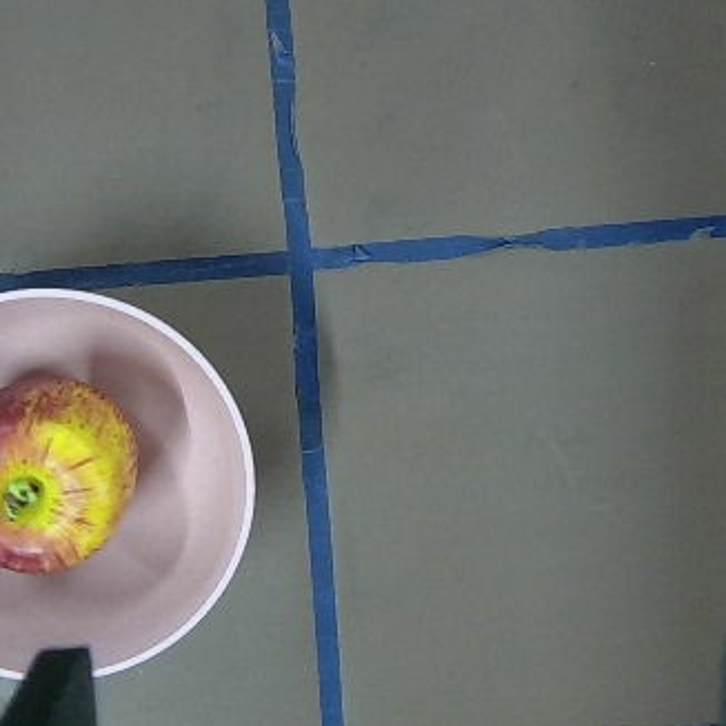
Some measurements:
What's the along-axis gap between the gripper tips and the bowl seen at (176, 491), in m? -> 0.282
Relative to my fingertips, how far to the side is the apple seen at (41, 474), in m? -> left by 0.120
Which way must you shift to be aligned with the bowl seen at (176, 491): left or right? -> left
Along the approach direction, how far must the gripper still advance to reach the apple seen at (41, 474), in m? -> 0.227
